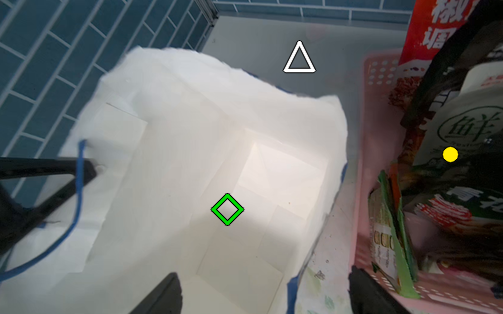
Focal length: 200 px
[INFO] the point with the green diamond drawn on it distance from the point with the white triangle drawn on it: 375mm.
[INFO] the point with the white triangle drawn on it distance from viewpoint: 493mm.
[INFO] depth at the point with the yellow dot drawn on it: 217mm.
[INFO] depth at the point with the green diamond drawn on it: 399mm.
